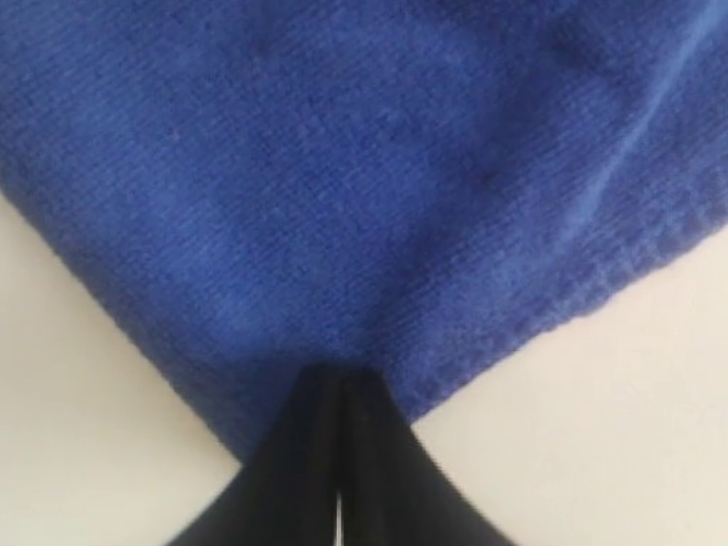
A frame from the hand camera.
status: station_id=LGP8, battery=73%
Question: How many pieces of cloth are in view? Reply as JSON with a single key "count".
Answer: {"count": 1}

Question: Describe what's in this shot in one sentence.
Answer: A piece of blue fabric lies on a pale, plain surface, with dark gripper fingers at the bottom edge over its corner.

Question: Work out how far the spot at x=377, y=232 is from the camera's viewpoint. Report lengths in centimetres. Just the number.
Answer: 11.2

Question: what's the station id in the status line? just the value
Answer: LGP8

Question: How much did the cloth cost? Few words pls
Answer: Can't tell from the photo.

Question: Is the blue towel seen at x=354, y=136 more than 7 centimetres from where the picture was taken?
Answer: Yep

